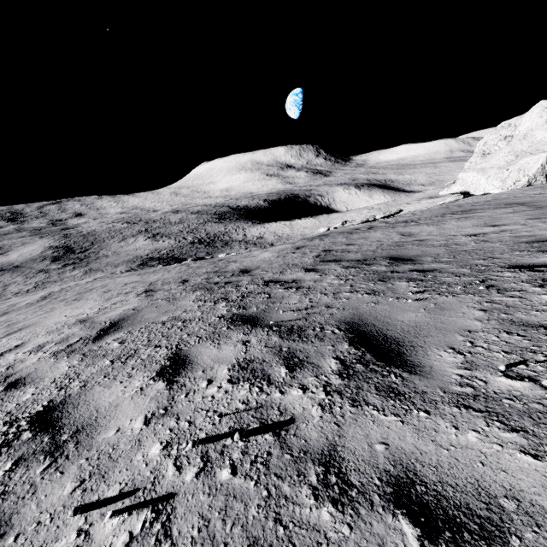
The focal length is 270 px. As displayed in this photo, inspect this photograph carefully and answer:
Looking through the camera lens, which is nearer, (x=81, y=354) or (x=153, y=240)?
(x=81, y=354)

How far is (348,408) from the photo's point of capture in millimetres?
1731

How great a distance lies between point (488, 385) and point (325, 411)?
3.35 ft

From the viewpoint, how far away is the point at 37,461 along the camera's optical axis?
71.1 inches

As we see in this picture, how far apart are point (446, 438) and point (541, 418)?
499 millimetres

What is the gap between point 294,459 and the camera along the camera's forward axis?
1.45m

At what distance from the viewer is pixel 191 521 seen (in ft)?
4.05

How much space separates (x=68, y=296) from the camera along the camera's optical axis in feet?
38.7

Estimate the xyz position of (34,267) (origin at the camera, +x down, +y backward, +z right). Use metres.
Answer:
(-1.16, -49.44, -43.18)

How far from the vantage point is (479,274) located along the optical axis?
3.91m

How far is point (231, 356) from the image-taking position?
107 inches

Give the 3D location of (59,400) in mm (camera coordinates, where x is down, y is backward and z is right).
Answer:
(1179, -2541, -1989)

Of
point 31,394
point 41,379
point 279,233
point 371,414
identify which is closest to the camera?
point 371,414

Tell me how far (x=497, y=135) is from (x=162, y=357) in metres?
28.6

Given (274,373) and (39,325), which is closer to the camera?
(274,373)

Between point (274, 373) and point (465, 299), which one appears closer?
point (274, 373)

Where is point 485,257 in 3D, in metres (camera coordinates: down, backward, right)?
(-0.28, -4.84, 3.76)

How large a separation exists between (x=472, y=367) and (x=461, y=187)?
2487 cm

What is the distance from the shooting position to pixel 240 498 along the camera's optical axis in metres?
1.29

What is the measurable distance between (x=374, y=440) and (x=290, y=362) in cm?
102

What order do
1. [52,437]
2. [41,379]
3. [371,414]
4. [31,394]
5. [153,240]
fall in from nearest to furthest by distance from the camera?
[371,414], [52,437], [31,394], [41,379], [153,240]

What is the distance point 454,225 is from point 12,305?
20194mm

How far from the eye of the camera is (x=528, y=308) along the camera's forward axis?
101 inches
